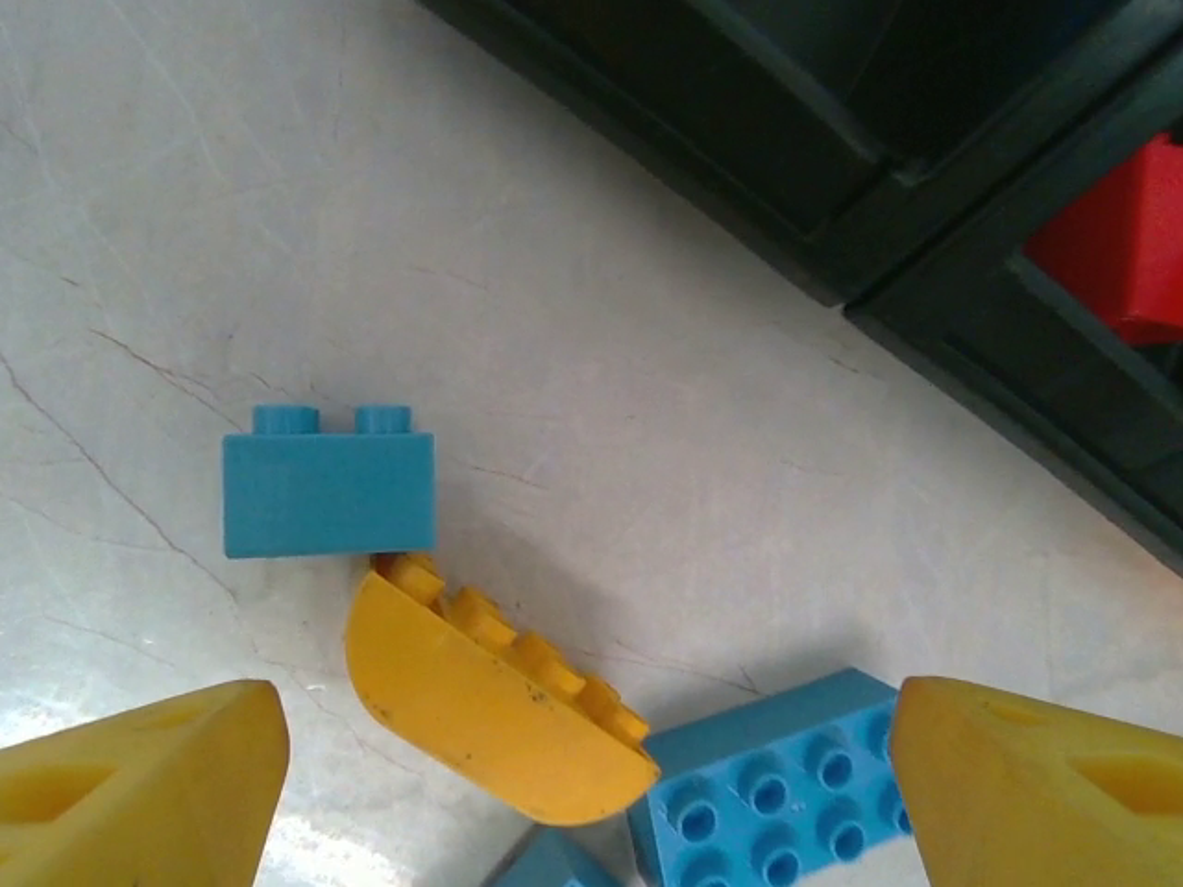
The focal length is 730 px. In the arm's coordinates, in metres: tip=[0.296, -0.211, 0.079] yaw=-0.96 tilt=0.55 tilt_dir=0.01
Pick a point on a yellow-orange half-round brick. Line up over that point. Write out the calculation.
Yellow-orange half-round brick: pixel (490, 712)
Where the gripper would land: (521, 651)
Error right in the picture ≈ -0.005 m
Error up in the picture ≈ -0.010 m
Picture right, in the arm's axes = (cos(yaw), sin(yaw)) = (cos(-0.96), sin(-0.96)) = (0.574, -0.819)
Picture up, in the arm's axes = (-sin(yaw), cos(yaw)) = (0.819, 0.574)
Move = error right × picture right + error up × picture up = -0.005 × (0.574, -0.819) + (-0.010) × (0.819, 0.574) = (-0.011, -0.002) m
Goal = tip + move = (0.296, -0.211) + (-0.011, -0.002) = (0.285, -0.213) m
Distance to move = √((-0.011)² + (-0.002)²) = 0.011 m
Lined up before moving (within 0.02 m)? 0.011 < 0.02, so yes
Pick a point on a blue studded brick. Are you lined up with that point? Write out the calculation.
Blue studded brick: pixel (329, 492)
Where the gripper would land: (521, 651)
Error right in the picture ≈ -0.031 m
Error up in the picture ≈ 0.028 m
Picture right, in the arm's axes = (cos(yaw), sin(yaw)) = (cos(-0.96), sin(-0.96)) = (0.574, -0.819)
Picture up, in the arm's axes = (-sin(yaw), cos(yaw)) = (0.819, 0.574)
Move = error right × picture right + error up × picture up = -0.031 × (0.574, -0.819) + 0.028 × (0.819, 0.574) = (0.005, 0.041) m
Goal = tip + move = (0.296, -0.211) + (0.005, 0.041) = (0.301, -0.170) m
Distance to move = √(0.005² + 0.041²) = 0.041 m
Lined up (within 0.02 m)? 0.041 ≥ 0.02, so no
